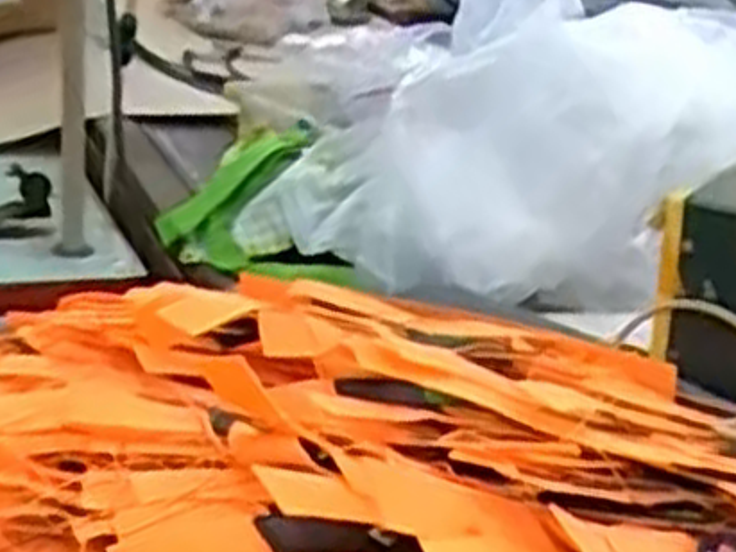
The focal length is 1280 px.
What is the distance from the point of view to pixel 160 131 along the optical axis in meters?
1.158

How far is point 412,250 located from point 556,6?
21.7cm

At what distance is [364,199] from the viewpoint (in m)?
0.830

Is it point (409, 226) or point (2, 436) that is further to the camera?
point (409, 226)

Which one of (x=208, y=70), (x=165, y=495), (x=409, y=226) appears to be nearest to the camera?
(x=165, y=495)

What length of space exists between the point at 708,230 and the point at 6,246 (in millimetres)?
508

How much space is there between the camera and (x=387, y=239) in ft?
2.580

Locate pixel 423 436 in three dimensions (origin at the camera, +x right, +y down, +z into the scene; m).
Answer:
(0.019, 0.055, 0.444)

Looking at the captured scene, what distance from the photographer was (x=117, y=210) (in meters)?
1.045

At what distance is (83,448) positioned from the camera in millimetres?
412

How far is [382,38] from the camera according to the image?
1247 millimetres

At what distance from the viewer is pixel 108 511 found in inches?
15.19

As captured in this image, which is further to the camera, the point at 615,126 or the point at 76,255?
the point at 76,255

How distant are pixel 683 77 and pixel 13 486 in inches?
22.92

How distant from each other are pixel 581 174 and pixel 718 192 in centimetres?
13.8

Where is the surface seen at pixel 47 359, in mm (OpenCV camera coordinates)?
(-120, 31, 487)

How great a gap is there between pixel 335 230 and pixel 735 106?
0.301 meters

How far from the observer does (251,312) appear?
483 millimetres

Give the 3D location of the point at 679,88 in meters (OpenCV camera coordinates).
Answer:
(0.205, -0.123, 0.839)

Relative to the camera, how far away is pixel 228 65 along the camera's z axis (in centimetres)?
149.9

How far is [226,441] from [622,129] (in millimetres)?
447

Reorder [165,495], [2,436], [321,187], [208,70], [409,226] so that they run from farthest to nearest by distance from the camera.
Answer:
[208,70] → [321,187] → [409,226] → [2,436] → [165,495]

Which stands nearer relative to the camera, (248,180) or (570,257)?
(570,257)
